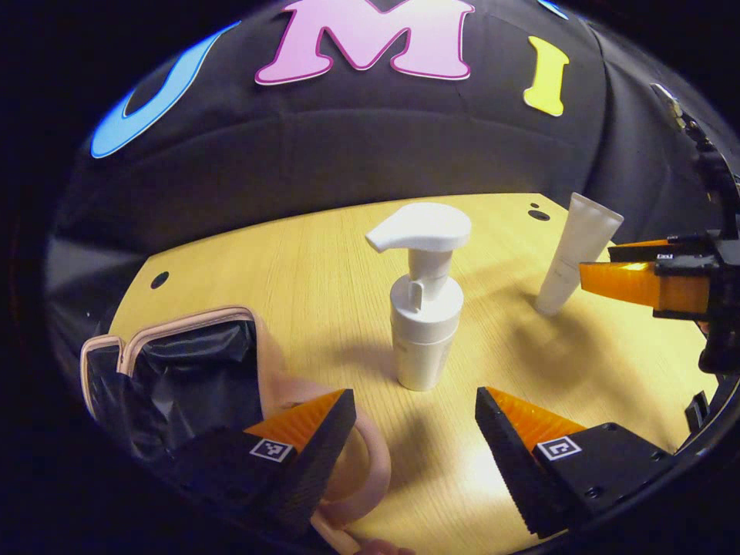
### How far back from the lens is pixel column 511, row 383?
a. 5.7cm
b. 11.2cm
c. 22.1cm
c. 22.1cm

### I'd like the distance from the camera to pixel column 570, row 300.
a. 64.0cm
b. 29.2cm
b. 29.2cm

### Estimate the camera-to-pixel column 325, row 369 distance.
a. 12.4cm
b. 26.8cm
b. 26.8cm

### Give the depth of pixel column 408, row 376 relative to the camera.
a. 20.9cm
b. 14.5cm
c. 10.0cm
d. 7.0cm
a. 20.9cm

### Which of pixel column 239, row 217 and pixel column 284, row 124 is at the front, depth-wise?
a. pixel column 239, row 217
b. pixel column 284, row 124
b. pixel column 284, row 124

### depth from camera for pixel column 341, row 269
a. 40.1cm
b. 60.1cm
a. 40.1cm

